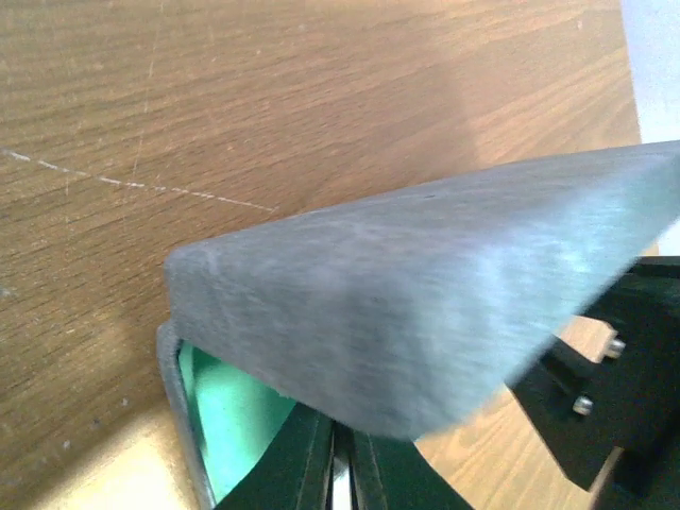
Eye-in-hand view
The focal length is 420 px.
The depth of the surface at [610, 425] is 11 cm.
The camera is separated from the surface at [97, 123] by 9 cm.
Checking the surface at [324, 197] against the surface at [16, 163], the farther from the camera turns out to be the surface at [324, 197].
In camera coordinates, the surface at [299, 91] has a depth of 13 cm.
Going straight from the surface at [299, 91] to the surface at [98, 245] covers 7 cm.
